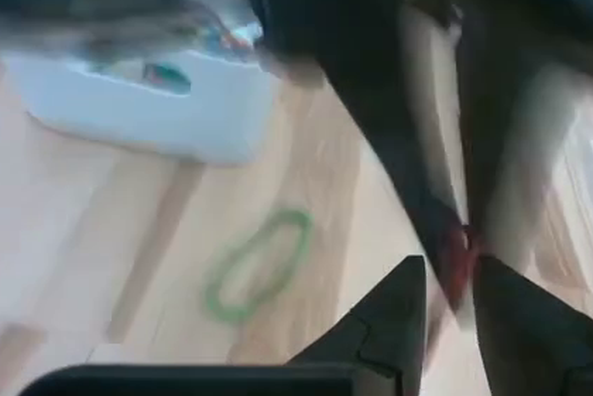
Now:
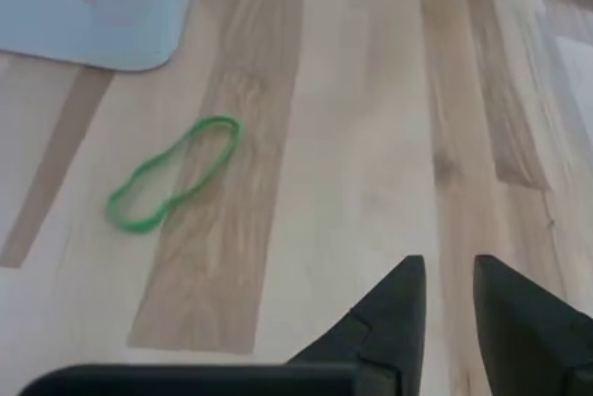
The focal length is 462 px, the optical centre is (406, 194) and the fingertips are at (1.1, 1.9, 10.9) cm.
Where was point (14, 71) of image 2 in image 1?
[125, 163]
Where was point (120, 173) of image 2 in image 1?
[209, 260]
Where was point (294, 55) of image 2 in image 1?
[357, 152]
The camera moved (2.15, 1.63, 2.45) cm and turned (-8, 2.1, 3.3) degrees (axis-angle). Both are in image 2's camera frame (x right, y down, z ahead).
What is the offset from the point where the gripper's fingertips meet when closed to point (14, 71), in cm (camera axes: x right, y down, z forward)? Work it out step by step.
Match in image 1: (125, 163)
Lens distortion: small
Corrected for the turn = (125, 163) rotated by (8, -2.1, -3.3) degrees = (93, 113)
Disparity in x = 93 - 14 = 79 px
Pixels from centre = 93 - 406 = -313 px
Depth = (focal length * move right - pixels from centre * move ahead) / disparity = (462 * 2.15 - (-313) * 2.45) / 79 = (993.3 - (-766.85)) / 79 = 1760.15 / 79 = 22.3 cm
Right of the camera ≈ -19.2 cm
Down from the camera ≈ -6.0 cm
Offset = (right, down, depth) - fingertips = (-19.2, -6.0, 22.3) - (1.1, 1.9, 10.9) = (-20.3, -7.9, 11.4) cm
Between the fingers? no
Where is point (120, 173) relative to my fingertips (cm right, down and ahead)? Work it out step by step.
Match in image 1: (209, 260)
Lens distortion: small
Corrected for the turn = (209, 260) rotated by (8, -2.1, -3.3) degrees = (193, 207)
Disparity in x = 193 - 120 = 73 px
Pixels from centre = 193 - 406 = -213 px
Depth = (focal length * move right - pixels from centre * move ahead) / disparity = (462 * 2.15 - (-213) * 2.45) / 73 = (993.3 - (-521.85)) / 73 = 1515.15 / 73 = 20.8 cm
Right of the camera = (x - centre x) * depth / focal length = (120 - 406) * 20.8 / 462 = -12.9 cm
Down from the camera = (y - centre y) * depth / focal length = (173 - 194) * 20.8 / 462 = -0.9 cm
Offset = (right, down, depth) - fingertips = (-12.9, -0.9, 20.8) - (1.1, 1.9, 10.9) = (-14.0, -2.8, 9.9) cm
Between the fingers? no
